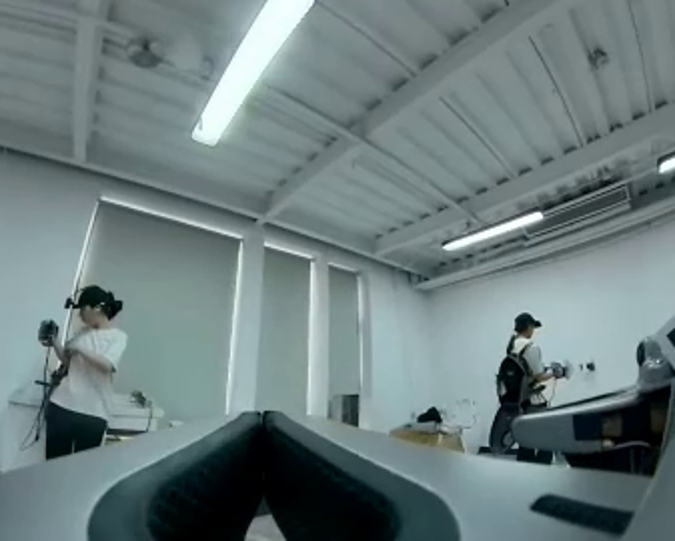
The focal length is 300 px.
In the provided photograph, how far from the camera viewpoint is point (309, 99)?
2.348 metres

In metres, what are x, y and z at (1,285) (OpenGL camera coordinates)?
(-3.039, -0.151, -1.713)

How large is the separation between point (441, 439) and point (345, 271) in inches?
117.44

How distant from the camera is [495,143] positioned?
2.959 meters

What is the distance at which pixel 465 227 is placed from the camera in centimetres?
450.1

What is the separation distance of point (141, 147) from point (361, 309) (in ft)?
12.797

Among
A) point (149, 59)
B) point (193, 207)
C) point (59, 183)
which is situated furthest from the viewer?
point (193, 207)

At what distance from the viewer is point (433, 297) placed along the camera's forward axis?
5.955 metres

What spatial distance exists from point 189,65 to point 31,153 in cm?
219.9

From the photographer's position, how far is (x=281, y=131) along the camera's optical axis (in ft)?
8.753

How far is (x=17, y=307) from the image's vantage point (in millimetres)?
1800

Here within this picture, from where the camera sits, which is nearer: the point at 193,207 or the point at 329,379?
the point at 193,207

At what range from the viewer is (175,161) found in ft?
9.370

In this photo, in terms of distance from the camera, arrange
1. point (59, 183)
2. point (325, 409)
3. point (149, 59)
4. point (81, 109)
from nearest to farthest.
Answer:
point (149, 59) → point (81, 109) → point (59, 183) → point (325, 409)

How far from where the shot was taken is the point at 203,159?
2908 mm

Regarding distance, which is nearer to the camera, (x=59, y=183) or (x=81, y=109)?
(x=81, y=109)

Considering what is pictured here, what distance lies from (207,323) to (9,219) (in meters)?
2.446

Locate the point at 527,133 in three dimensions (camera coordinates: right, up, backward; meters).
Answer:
(1.963, 1.341, -2.800)

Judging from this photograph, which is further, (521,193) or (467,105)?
(521,193)

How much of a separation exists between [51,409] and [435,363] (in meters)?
5.694

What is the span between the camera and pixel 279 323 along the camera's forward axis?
387.1 centimetres

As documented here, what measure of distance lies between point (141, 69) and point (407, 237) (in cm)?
391.1

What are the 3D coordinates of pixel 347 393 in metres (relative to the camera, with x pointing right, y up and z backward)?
(0.194, -1.829, -4.395)
